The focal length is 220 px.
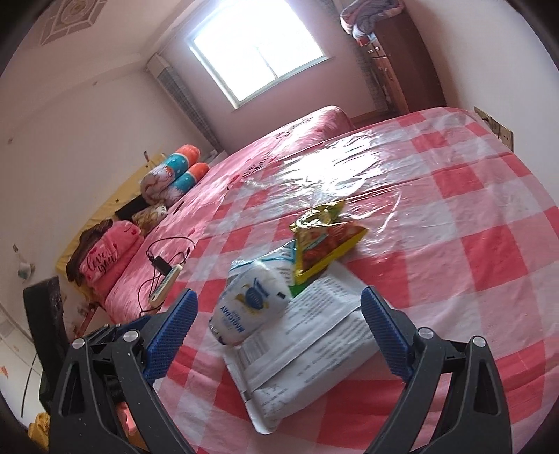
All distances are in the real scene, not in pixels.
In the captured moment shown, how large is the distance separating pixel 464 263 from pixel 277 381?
17.3 centimetres

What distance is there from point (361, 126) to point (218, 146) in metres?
2.03

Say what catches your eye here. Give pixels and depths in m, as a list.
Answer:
- power strip (164,286): 0.595 m
- yellow wrapper (325,241): 0.208 m
- white pouch (255,300): 0.193 m

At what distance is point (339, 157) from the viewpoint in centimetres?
37.0

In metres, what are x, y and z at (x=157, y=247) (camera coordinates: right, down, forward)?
(-0.745, 0.098, 1.142)

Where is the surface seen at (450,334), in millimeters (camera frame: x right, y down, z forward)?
(118, 72, 101)

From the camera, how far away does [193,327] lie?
260mm

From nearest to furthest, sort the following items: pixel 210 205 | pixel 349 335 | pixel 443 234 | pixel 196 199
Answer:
pixel 349 335
pixel 443 234
pixel 210 205
pixel 196 199

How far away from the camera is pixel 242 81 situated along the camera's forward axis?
7.717 feet

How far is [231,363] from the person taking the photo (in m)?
0.17

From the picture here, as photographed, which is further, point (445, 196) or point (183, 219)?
point (183, 219)

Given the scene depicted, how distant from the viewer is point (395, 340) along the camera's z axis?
69mm

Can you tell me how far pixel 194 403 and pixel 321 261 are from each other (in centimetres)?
21.2

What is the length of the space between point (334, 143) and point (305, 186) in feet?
0.48

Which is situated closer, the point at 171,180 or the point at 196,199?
the point at 196,199

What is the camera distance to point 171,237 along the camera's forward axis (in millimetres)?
1072

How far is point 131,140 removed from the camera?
2.07 m

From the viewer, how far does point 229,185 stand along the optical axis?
1048mm
